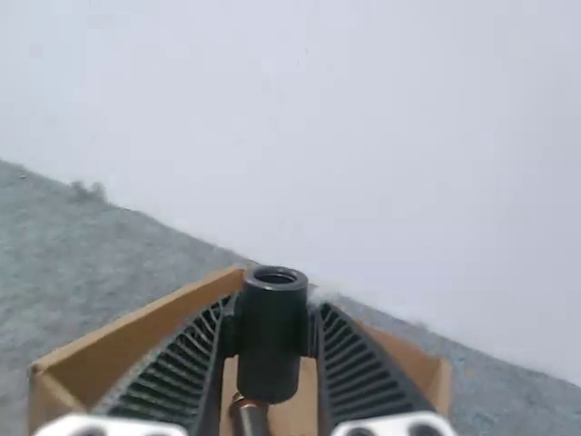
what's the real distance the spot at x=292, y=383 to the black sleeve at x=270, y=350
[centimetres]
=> Approx. 1.4 cm
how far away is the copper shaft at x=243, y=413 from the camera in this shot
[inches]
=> Approx. 7.7 in
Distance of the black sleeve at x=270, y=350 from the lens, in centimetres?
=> Approx. 11.0 cm
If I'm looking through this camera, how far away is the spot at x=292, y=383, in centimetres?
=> Approx. 11.6 cm
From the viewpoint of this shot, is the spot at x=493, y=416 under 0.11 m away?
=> No
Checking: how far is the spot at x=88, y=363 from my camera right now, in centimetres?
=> Approx. 17.7 cm
